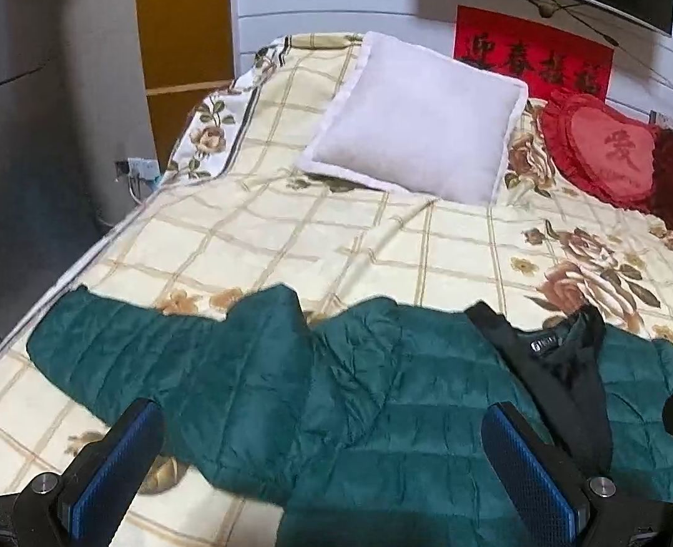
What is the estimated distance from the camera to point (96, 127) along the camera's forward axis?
122.5 cm

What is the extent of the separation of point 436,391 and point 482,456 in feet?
0.238

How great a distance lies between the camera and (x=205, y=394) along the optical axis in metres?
0.266

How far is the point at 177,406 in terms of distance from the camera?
0.861ft

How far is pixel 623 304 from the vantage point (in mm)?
461

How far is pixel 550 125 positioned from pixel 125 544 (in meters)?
1.209

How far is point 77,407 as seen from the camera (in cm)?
31.1

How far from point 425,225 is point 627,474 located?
1.516 feet

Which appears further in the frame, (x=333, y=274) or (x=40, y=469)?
(x=333, y=274)

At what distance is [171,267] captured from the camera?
1.590ft

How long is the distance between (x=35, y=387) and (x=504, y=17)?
1.273 m

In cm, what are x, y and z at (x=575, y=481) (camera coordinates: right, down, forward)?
(5.5, 4.6, 6.5)

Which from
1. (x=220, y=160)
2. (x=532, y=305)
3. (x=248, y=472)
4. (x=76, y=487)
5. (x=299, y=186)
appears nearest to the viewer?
(x=76, y=487)

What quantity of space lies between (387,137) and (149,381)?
1.938ft

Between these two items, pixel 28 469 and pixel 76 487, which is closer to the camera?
pixel 76 487

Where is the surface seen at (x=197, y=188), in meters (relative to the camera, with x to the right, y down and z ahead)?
(-0.254, -0.159, 0.665)

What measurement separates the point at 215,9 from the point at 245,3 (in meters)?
0.090

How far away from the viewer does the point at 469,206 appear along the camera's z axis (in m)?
0.669

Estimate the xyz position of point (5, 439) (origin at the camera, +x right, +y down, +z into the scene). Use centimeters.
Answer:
(-34.7, 16.7, 26.2)

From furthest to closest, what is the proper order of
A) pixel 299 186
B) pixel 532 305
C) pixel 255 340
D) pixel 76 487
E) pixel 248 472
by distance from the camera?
pixel 299 186 > pixel 532 305 > pixel 255 340 > pixel 248 472 > pixel 76 487

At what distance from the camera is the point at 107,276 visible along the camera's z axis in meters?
0.470

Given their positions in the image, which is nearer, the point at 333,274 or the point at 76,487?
the point at 76,487

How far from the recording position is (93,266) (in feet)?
1.607
